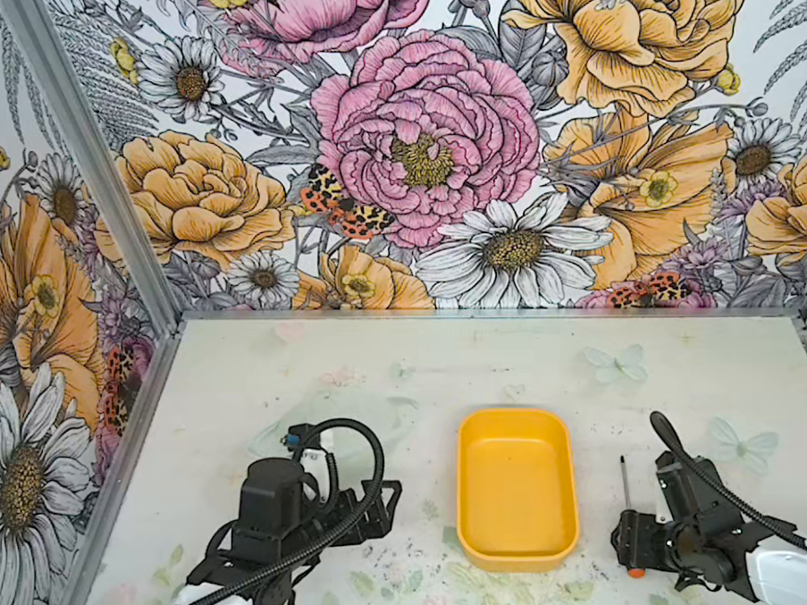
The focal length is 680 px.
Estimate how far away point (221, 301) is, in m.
1.26
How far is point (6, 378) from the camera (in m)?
0.84
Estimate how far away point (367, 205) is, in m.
1.10
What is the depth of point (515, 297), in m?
1.26
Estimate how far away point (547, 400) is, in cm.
112.0
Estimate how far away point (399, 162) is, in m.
1.05
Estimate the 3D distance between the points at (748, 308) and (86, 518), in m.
1.19
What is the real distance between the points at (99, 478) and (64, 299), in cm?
28.5
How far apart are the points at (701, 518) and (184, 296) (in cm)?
98.1
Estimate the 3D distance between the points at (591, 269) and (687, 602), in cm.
58.7
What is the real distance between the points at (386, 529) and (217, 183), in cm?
63.4
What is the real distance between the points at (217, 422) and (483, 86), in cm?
65.3
